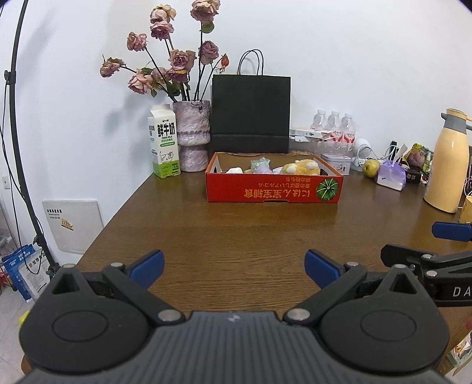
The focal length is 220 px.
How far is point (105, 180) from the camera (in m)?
0.86
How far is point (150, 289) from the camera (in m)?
0.27
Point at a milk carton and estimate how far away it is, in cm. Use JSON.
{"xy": [162, 135], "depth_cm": 64.2}
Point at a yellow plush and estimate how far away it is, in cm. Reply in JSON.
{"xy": [309, 167], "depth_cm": 51.7}
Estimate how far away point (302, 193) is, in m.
0.50
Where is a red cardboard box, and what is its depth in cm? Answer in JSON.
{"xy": [223, 187], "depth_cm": 50.2}
